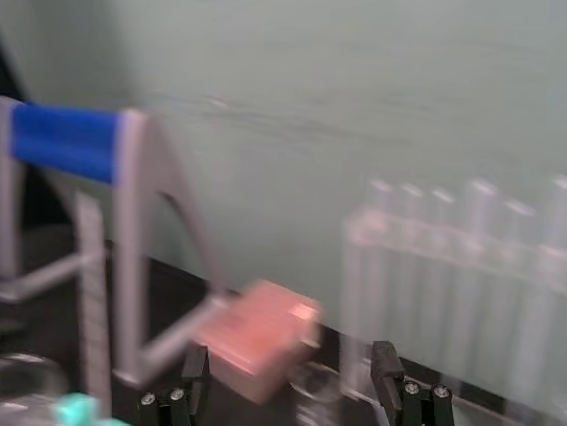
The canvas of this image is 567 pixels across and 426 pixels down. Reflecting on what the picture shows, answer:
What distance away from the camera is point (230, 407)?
40.1 cm

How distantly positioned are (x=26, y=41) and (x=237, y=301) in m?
1.138

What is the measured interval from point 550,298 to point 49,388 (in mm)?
380

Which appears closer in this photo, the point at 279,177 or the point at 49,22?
the point at 279,177

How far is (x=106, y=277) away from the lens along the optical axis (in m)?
0.621

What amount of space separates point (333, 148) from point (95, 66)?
68.7 cm

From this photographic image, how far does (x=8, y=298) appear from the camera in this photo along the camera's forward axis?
573 mm

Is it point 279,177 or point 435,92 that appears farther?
point 279,177

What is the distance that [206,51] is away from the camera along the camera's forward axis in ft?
2.567

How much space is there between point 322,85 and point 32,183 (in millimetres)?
784

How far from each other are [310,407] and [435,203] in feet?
1.259

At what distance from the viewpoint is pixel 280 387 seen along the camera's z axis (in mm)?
421

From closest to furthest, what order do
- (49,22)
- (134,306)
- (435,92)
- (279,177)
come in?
(134,306)
(435,92)
(279,177)
(49,22)

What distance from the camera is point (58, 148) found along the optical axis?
0.447m

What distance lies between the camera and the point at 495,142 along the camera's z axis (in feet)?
1.806

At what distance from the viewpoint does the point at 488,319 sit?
60.3 centimetres

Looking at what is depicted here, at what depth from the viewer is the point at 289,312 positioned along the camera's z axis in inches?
17.46

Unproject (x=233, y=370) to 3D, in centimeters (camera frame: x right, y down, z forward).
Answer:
(-4.9, 15.4, 40.3)

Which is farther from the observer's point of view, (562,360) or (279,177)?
(279,177)

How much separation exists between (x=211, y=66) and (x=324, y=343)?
0.566m

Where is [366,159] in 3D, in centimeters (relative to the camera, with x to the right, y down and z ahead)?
(13.4, -8.6, 67.2)

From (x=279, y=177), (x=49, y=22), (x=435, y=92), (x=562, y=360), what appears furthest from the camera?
(x=49, y=22)

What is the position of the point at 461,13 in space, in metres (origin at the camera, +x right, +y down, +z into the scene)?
(0.221, -0.249, 0.517)
